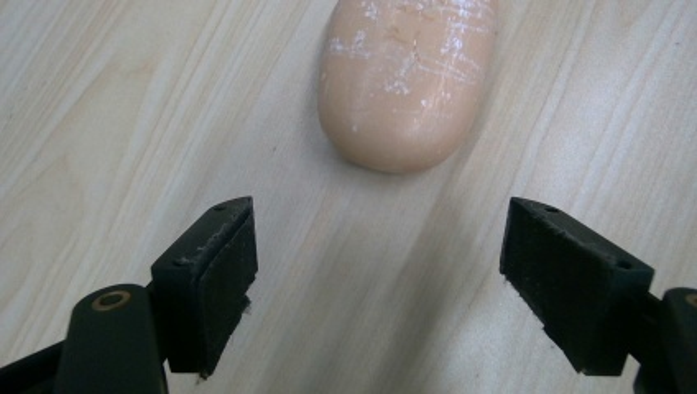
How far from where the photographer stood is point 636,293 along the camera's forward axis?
6.3 cm

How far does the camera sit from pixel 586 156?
13.3 cm

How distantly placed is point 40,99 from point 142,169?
0.060m

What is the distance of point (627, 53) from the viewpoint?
136 millimetres

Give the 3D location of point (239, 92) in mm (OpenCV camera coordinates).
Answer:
(-45, -44, 148)

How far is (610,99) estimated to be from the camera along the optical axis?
0.134 m

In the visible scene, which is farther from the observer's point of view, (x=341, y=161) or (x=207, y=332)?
(x=341, y=161)

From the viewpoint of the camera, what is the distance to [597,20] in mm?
139

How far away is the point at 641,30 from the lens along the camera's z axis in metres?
0.137

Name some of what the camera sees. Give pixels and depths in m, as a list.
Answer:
- soap bar [406, 77]: 0.115 m

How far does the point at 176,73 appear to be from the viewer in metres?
0.152

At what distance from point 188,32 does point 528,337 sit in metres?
0.183

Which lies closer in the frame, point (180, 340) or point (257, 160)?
point (180, 340)

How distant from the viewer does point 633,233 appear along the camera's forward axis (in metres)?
0.128

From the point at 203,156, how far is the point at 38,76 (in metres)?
0.087

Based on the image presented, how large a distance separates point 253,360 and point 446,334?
0.237 ft

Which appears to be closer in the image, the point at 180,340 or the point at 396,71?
the point at 180,340

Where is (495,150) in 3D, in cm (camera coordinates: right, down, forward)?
(5.6, -1.8, 13.6)
